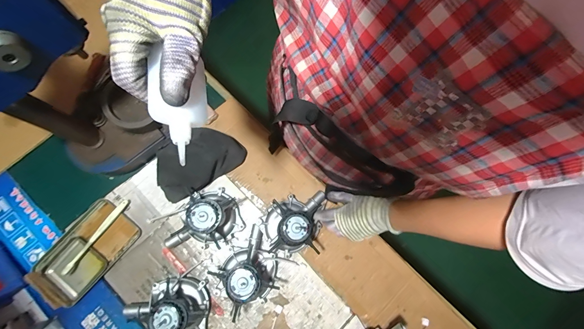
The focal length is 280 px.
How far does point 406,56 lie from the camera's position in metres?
0.167

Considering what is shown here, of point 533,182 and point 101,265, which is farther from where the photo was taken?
point 101,265

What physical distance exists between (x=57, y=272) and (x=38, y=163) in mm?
248

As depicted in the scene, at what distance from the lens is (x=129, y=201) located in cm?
60.6

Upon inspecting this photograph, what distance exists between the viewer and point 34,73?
13.98 inches

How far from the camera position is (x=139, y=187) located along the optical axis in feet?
2.005

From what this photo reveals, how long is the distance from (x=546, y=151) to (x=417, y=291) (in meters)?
0.554

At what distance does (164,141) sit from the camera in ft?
1.985

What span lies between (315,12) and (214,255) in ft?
1.724

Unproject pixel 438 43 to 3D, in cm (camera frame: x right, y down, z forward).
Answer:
(8.1, -6.7, 15.3)

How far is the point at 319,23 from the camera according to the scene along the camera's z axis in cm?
20.5

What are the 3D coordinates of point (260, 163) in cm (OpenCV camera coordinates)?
(-7.3, -0.3, 63.5)

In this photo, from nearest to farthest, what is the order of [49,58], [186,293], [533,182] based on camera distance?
[533,182]
[49,58]
[186,293]

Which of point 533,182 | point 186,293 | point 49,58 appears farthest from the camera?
point 186,293

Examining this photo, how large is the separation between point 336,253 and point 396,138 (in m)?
0.449

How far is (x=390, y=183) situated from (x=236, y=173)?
36.9 cm

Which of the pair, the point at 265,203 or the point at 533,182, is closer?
the point at 533,182

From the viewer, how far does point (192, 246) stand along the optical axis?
592 mm

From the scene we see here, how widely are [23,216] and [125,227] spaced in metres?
0.221

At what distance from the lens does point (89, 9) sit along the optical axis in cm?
72.8

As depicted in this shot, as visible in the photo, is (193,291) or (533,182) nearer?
(533,182)

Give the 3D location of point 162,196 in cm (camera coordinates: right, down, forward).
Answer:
(-28.7, 7.0, 60.9)

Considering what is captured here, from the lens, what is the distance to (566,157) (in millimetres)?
144
